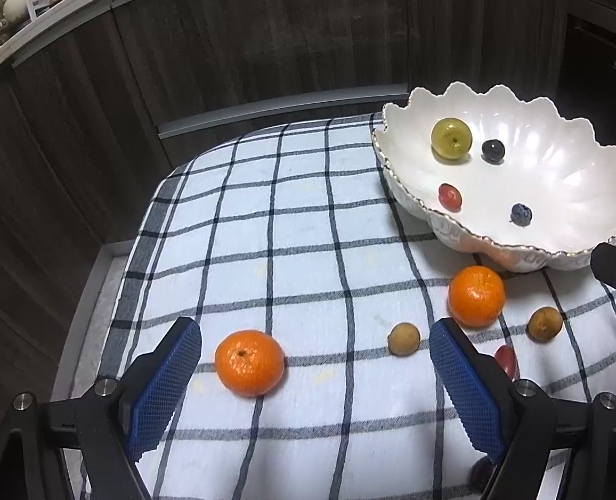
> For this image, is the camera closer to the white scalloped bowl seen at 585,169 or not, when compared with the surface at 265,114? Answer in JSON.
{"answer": true}
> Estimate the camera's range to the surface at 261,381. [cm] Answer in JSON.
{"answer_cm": 19.5}
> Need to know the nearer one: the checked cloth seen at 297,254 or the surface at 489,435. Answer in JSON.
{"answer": "surface at 489,435"}
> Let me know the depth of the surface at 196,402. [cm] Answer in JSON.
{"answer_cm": 21.1}
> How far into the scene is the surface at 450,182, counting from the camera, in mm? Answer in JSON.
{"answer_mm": 320}
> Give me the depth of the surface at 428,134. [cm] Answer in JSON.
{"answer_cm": 35.2}
